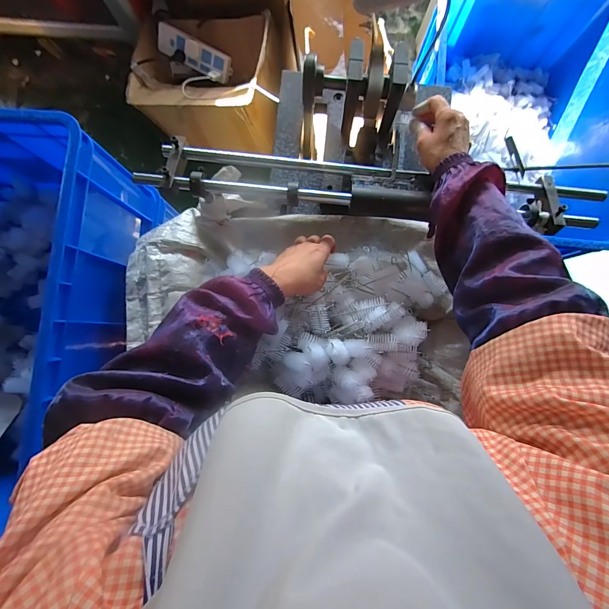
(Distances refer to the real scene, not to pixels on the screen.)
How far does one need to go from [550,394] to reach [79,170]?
63.1 cm

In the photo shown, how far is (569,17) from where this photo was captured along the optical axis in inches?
29.43

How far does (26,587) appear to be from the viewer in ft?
0.531

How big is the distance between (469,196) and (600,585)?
0.356 metres

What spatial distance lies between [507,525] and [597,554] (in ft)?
0.164

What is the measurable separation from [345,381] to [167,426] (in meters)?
0.223

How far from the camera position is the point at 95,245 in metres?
0.627

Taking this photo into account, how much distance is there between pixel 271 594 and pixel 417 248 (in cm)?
50.7

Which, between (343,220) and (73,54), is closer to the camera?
(343,220)

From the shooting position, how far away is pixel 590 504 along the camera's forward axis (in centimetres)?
17.0

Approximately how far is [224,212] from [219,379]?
312 millimetres

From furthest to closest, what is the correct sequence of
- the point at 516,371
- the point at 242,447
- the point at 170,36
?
the point at 170,36
the point at 516,371
the point at 242,447

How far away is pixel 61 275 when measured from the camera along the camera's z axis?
0.482 m

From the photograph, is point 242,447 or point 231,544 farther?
point 242,447

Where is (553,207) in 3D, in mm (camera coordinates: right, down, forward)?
(345, -133, 434)

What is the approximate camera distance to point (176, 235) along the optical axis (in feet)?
1.920

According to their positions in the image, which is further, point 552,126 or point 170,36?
point 170,36

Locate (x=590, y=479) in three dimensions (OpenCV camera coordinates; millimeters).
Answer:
(162, 99, 177)

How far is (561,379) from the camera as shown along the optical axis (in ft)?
0.805

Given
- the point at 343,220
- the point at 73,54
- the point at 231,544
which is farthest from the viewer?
the point at 73,54

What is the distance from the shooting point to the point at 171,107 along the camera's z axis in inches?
41.10

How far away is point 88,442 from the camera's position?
0.246 metres

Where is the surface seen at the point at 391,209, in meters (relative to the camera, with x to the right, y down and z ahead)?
(0.123, -0.132, 0.447)
